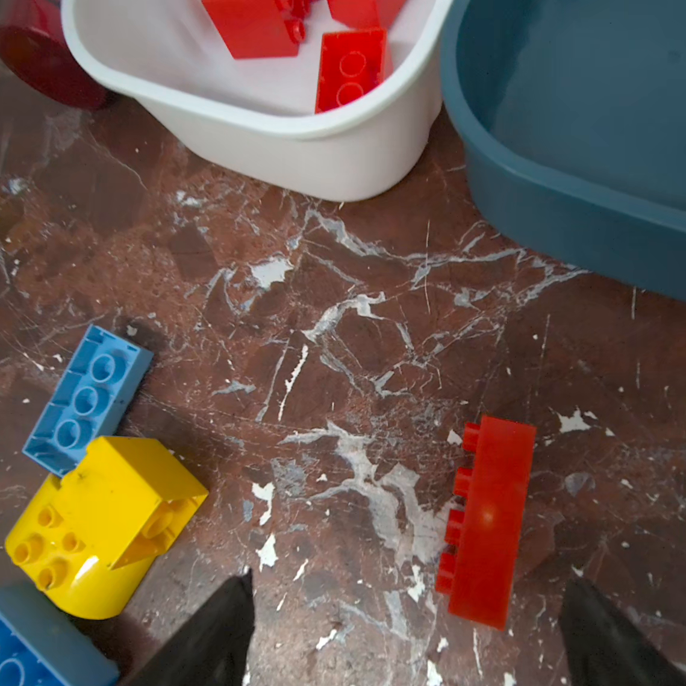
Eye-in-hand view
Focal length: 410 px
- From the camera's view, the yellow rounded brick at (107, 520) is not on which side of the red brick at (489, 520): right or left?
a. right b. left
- a.
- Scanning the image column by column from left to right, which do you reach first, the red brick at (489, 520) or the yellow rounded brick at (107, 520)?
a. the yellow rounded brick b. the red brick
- a.
